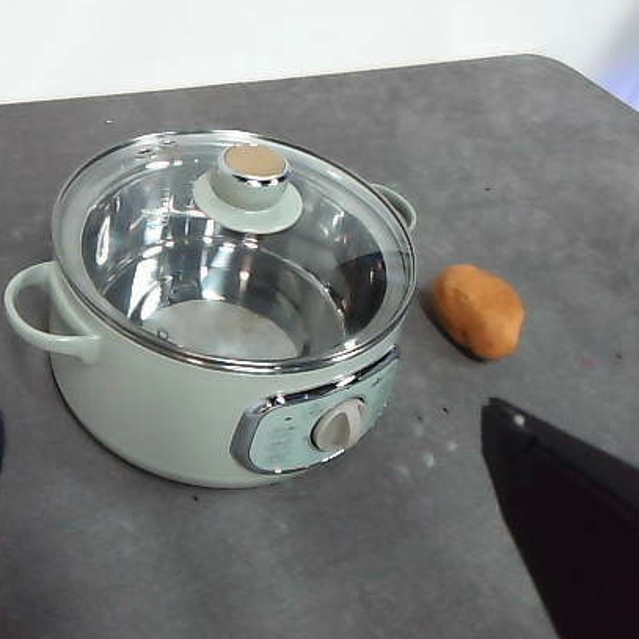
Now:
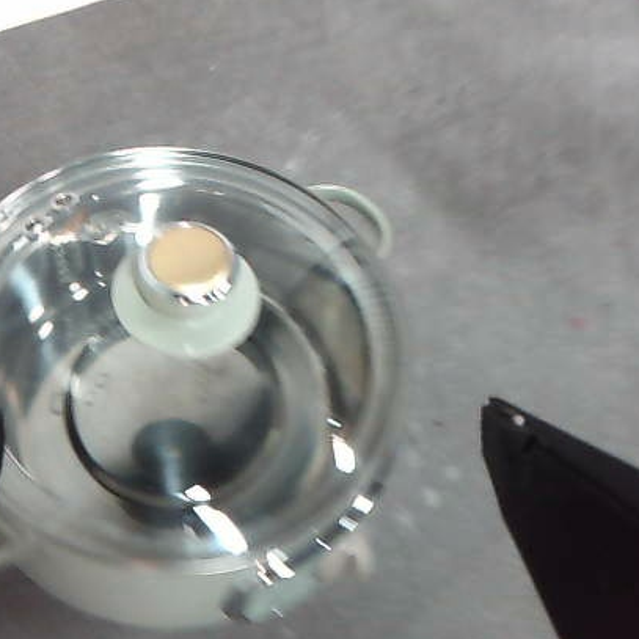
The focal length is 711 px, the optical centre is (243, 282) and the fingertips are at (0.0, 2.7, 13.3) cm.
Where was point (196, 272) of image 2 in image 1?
[257, 171]
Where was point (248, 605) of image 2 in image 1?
[252, 430]
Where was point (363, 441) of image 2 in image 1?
[369, 333]
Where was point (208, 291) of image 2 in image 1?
[263, 179]
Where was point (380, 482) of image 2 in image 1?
[379, 368]
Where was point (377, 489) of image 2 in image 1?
[373, 367]
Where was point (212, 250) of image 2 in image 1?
[272, 161]
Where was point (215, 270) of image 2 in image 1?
[272, 173]
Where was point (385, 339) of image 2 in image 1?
[400, 280]
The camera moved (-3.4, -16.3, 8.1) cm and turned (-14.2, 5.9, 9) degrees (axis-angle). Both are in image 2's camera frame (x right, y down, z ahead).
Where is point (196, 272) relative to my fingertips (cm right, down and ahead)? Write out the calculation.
In image 1: (257, 171)
Lens distortion: small
With the camera's turn undone = (257, 171) rotated by (14.2, -5.9, -9) degrees = (148, -16)
Disparity in y = -16 − 272 = -288 px
Pixels from centre = -16 − 282 = -298 px
Depth = (focal length × move down − pixels from centre × move ahead) / disparity = (711 × (-16.3) − (-298) × 8.1) / (-288) = (-11589.3 − (-2413.8)) / (-288) = -9175.5 / (-288) = 31.9 cm
Right of the camera = (x − centre x) × depth / focal length = (196 − 243) × 31.9 / 711 = -2.1 cm
Down from the camera = (y − centre y) × depth / focal length = (272 − 282) × 31.9 / 711 = -0.4 cm
Offset = (right, down, depth) − fingertips = (-2.1, -0.4, 31.9) − (0.0, 2.7, 13.3) = (-2.1, -3.1, 18.6) cm
Is that point where the fingertips would close? no
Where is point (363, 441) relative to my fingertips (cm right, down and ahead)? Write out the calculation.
In image 1: (369, 333)
Lens distortion: small
With the camera's turn undone = (369, 333) rotated by (14.2, -5.9, -9) degrees = (288, 142)
Disparity in y = 142 − 441 = -299 px
Pixels from centre = 142 − 282 = -140 px
Depth = (focal length × move down − pixels from centre × move ahead) / disparity = (711 × (-16.3) − (-140) × 8.1) / (-299) = (-11589.3 − (-1134)) / (-299) = -10455.3 / (-299) = 35.0 cm
Right of the camera = (x − centre x) × depth / focal length = (363 − 243) × 35.0 / 711 = 5.9 cm
Down from the camera = (y − centre y) × depth / focal length = (441 − 282) × 35.0 / 711 = 7.8 cm
Offset = (right, down, depth) − fingertips = (5.9, 7.8, 35.0) − (0.0, 2.7, 13.3) = (5.9, 5.1, 21.7) cm
Is that point where the fingertips would close? no
